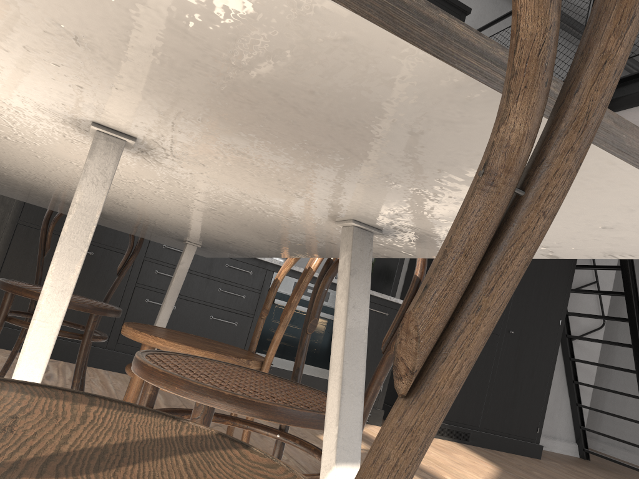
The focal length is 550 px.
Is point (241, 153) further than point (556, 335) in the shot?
No

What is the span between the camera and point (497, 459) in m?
4.07

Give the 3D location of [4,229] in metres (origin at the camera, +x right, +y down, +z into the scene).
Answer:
(-1.78, -0.08, 3.13)

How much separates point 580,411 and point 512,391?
5.33ft

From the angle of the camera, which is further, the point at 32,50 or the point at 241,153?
the point at 241,153

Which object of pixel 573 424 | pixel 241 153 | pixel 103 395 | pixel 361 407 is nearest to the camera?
pixel 241 153

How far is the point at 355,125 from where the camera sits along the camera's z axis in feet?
1.49

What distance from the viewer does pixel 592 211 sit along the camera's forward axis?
50 cm

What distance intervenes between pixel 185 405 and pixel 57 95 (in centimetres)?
260

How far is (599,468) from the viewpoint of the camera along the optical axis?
17.6ft

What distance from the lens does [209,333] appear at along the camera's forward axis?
361cm

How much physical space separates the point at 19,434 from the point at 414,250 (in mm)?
659

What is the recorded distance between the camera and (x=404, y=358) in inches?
10.6

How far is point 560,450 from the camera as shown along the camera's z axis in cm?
569

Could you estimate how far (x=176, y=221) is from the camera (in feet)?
4.72

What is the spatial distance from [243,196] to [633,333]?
16.8 feet

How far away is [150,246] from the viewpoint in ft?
11.4

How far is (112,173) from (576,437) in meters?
6.25

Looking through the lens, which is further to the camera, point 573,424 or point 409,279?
point 573,424

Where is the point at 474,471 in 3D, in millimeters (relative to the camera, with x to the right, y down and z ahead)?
(941, 1378, 3358)

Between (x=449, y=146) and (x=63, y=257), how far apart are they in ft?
1.72

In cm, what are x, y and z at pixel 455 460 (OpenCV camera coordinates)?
(87, 139, 355)

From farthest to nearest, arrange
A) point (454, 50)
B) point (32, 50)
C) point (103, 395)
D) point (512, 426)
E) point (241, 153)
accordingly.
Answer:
point (512, 426), point (103, 395), point (241, 153), point (32, 50), point (454, 50)
